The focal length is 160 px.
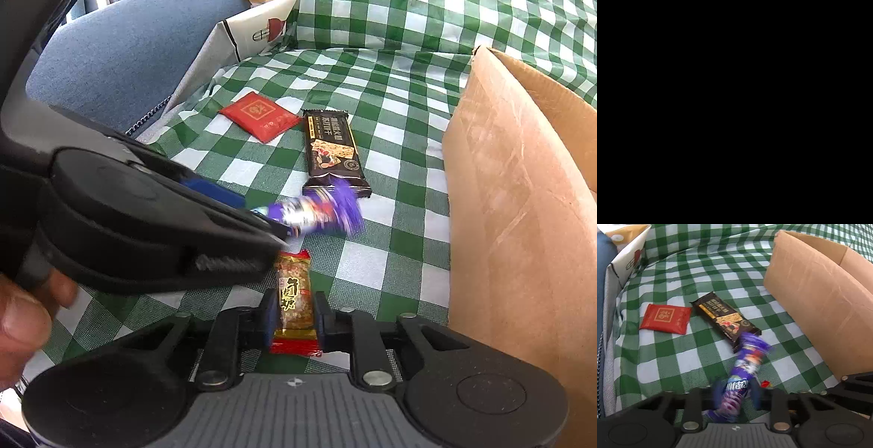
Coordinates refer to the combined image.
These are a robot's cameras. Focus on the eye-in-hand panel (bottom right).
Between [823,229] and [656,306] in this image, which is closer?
[656,306]

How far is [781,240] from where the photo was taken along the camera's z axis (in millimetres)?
220

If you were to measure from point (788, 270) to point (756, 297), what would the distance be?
0.277 feet

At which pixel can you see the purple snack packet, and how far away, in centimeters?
[741,375], 14.7 centimeters

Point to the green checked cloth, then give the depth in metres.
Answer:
[691,354], 0.200 metres

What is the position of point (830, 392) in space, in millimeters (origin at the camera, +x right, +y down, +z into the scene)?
(93, 54, 121)

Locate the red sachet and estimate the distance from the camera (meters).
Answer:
[665,318], 0.221 meters

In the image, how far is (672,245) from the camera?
34.5cm

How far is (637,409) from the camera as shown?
0.061m

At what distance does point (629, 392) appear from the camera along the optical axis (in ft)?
0.443

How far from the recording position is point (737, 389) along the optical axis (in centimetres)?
13.9

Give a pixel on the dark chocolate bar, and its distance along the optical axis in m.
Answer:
(725,318), 0.226 m

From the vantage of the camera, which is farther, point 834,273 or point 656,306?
point 656,306

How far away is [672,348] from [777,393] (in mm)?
160

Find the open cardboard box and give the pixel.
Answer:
[834,303]

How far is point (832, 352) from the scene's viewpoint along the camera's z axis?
7.67 inches

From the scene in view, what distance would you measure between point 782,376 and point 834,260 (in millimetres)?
375

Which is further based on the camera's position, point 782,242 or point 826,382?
point 782,242

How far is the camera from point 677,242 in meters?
0.344

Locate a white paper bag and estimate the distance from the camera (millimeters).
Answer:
(629, 253), 217 millimeters

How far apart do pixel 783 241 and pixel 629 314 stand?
294 millimetres

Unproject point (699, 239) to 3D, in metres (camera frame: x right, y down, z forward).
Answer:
(-0.100, -0.272, 0.364)

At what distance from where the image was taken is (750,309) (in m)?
0.270
